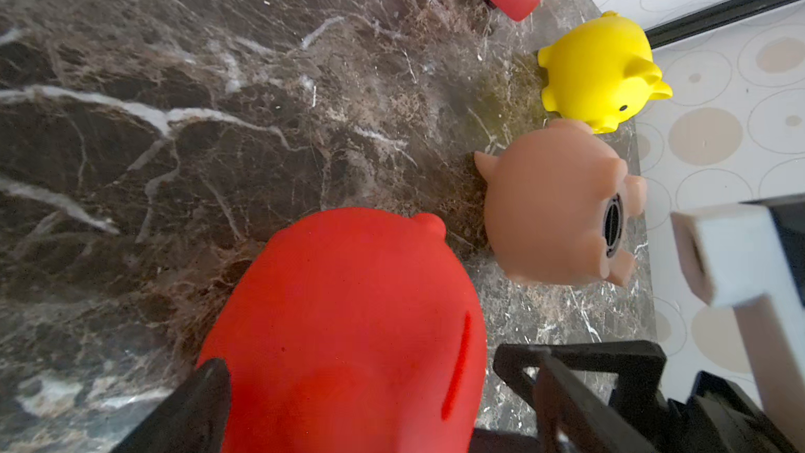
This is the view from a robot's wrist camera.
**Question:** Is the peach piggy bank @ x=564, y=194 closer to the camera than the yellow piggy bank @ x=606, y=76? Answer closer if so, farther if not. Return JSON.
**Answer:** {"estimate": "closer"}

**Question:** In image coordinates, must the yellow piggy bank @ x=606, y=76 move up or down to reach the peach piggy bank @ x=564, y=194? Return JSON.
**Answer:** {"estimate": "down"}

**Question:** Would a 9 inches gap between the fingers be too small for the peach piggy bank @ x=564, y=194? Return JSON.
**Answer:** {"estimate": false}

